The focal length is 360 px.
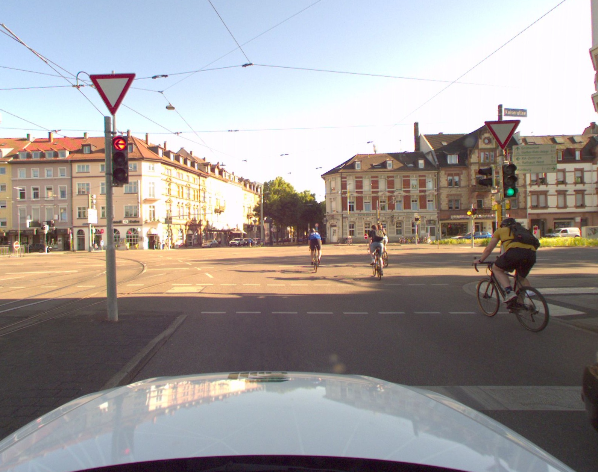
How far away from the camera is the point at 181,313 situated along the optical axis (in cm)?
676

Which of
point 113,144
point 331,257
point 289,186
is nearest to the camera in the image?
point 113,144

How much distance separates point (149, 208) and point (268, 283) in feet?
166

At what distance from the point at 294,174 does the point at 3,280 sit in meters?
17.0

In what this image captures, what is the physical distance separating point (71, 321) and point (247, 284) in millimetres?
5456

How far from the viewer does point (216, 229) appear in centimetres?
7702

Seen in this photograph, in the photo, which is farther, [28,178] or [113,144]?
[28,178]

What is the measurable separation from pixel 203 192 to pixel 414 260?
6090 cm

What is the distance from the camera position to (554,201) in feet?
205

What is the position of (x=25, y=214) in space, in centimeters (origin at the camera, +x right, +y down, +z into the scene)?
(-4378, -347, 5305)

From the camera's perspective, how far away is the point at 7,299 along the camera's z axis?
7823 millimetres

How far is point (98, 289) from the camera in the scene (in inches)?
375

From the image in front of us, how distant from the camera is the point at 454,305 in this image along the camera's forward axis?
812cm

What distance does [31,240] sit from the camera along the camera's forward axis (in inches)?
2097

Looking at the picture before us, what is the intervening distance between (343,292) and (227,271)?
6040 mm

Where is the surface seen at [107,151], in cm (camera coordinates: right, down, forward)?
(-333, -145, 593)

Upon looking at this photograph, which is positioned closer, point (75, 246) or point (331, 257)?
point (331, 257)

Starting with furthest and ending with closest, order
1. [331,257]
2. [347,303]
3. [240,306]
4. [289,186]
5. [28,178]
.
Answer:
[289,186]
[28,178]
[331,257]
[347,303]
[240,306]

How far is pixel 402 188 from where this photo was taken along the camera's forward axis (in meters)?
60.1

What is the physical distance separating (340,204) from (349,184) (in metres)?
3.52

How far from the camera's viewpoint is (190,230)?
66.7 meters

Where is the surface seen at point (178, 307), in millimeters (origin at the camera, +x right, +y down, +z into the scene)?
(-2488, 1445, 7195)
